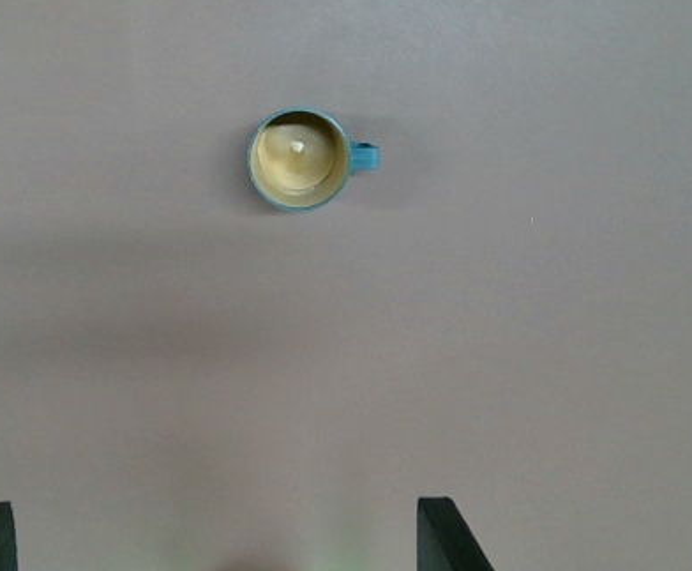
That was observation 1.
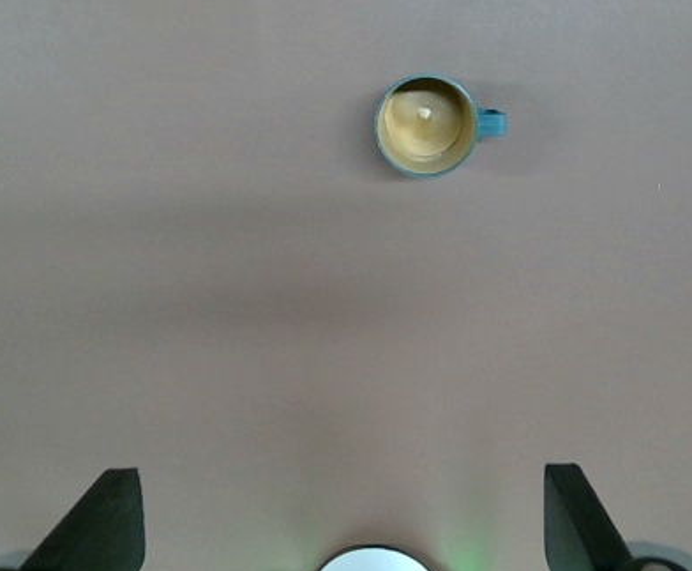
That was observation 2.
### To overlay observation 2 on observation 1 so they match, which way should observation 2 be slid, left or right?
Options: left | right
left

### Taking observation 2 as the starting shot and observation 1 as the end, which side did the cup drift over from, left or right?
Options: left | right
right

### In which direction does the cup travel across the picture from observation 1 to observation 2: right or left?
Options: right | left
right

